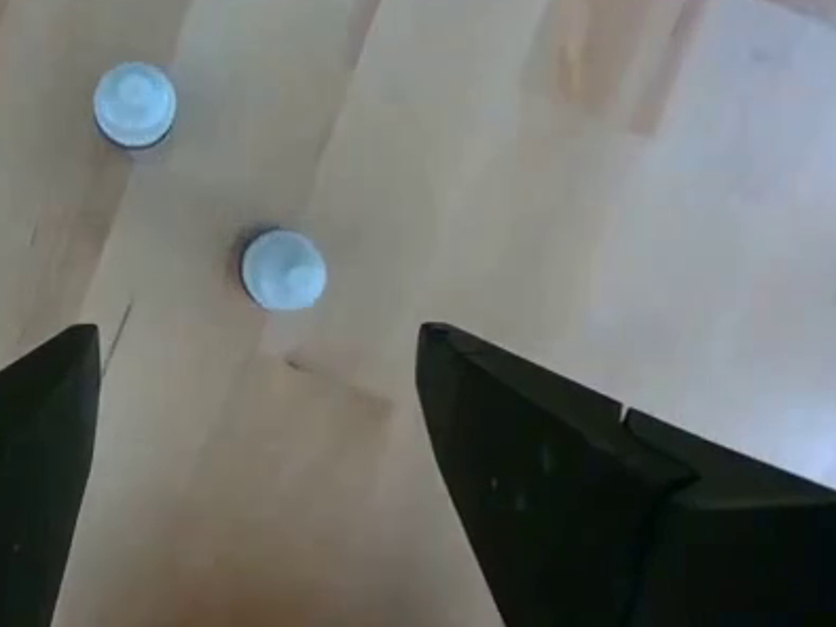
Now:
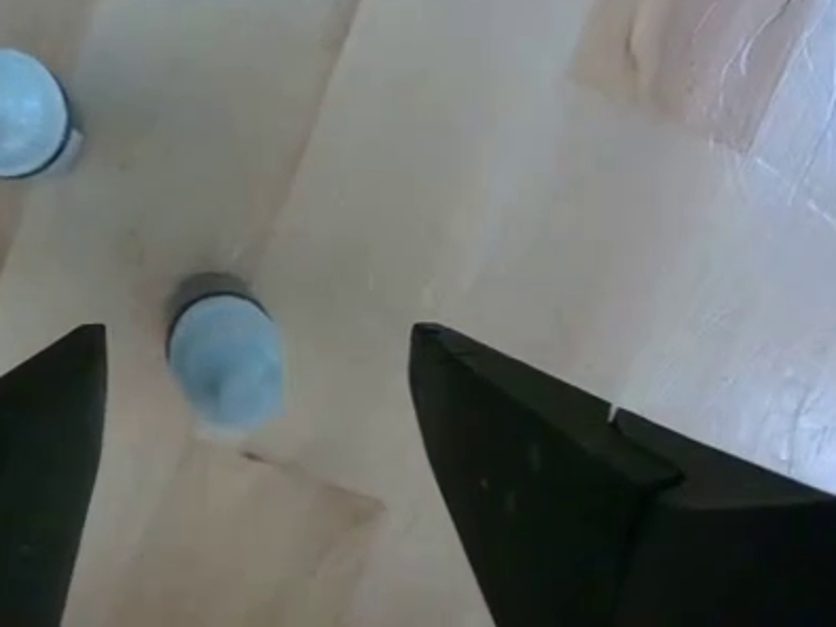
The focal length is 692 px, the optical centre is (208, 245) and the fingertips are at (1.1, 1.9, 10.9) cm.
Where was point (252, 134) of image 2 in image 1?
[294, 124]
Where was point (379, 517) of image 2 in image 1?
[392, 413]
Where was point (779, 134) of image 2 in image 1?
[675, 129]
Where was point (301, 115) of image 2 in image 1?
[328, 111]
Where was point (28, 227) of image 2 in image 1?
[132, 191]
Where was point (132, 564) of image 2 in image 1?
[203, 451]
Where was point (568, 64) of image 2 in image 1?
[519, 75]
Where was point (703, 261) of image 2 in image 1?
[625, 226]
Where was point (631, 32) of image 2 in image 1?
[565, 51]
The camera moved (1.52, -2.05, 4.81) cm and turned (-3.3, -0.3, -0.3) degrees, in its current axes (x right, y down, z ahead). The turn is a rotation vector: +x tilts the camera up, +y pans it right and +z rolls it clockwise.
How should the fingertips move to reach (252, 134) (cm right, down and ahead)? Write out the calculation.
In image 1: (294, 124)
Lens distortion: small
With the camera's turn undone = (294, 124) rotated by (3.3, 0.3, 0.3) degrees = (299, 83)
Parallax in y = 83 - 134 = -51 px
Pixels from centre = 83 - 245 = -162 px
Depth = (focal length * move down - pixels from centre * move ahead) / parallax = (692 * (-2.05) - (-162) * 4.81) / (-51) = (-1418.6 - (-779.22)) / (-51) = -639.38 / (-51) = 12.5 cm
Right of the camera = (x - centre x) * depth / focal length = (252 - 208) * 12.5 / 692 = 0.8 cm
Down from the camera = (y - centre y) * depth / focal length = (134 - 245) * 12.5 / 692 = -2.0 cm
Offset = (right, down, depth) - fingertips = (0.8, -2.0, 12.5) - (1.1, 1.9, 10.9) = (-0.3, -3.9, 1.6) cm
Between the fingers? no
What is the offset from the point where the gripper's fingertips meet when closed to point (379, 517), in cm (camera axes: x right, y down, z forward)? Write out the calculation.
In image 1: (392, 413)
Lens distortion: small
With the camera's turn undone = (392, 413) rotated by (3.3, 0.3, 0.3) degrees = (393, 372)
Parallax in y = 372 - 517 = -145 px
Pixels from centre = 372 - 245 = 127 px
Depth = (focal length * move down - pixels from centre * move ahead) / parallax = (692 * (-2.05) - 127 * 4.81) / (-145) = (-1418.6 - 610.87) / (-145) = -2029.47 / (-145) = 14.0 cm
Right of the camera = (x - centre x) * depth / focal length = (379 - 208) * 14.0 / 692 = 3.5 cm
Down from the camera = (y - centre y) * depth / focal length = (517 - 245) * 14.0 / 692 = 5.5 cm
Offset = (right, down, depth) - fingertips = (3.5, 5.5, 14.0) - (1.1, 1.9, 10.9) = (2.4, 3.6, 3.1) cm
Between the fingers? no
